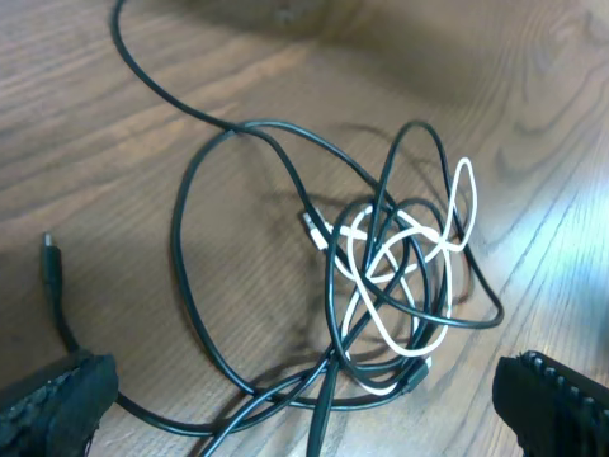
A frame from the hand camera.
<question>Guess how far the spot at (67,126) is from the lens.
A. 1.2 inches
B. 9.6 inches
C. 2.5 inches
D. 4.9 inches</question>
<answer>B. 9.6 inches</answer>
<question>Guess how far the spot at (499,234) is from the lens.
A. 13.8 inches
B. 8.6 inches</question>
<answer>A. 13.8 inches</answer>
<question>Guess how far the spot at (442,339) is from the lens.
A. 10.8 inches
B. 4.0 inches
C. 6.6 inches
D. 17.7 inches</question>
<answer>A. 10.8 inches</answer>
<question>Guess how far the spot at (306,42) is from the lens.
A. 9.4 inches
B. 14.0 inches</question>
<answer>B. 14.0 inches</answer>
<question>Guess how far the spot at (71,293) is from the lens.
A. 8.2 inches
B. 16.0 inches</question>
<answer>A. 8.2 inches</answer>
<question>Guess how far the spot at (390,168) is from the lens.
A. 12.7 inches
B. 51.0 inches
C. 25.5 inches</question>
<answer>A. 12.7 inches</answer>
